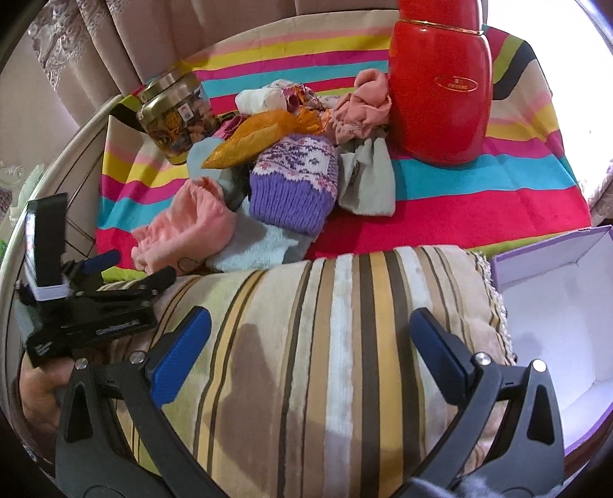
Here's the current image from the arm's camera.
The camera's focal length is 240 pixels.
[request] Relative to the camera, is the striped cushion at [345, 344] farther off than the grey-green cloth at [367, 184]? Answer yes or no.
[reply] no
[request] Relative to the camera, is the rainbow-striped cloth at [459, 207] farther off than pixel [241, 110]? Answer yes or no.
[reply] no
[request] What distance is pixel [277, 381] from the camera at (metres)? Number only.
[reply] 0.106
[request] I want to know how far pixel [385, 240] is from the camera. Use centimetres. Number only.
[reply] 23.0
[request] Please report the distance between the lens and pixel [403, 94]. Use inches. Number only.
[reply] 8.1
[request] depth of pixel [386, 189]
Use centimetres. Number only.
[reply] 23.4
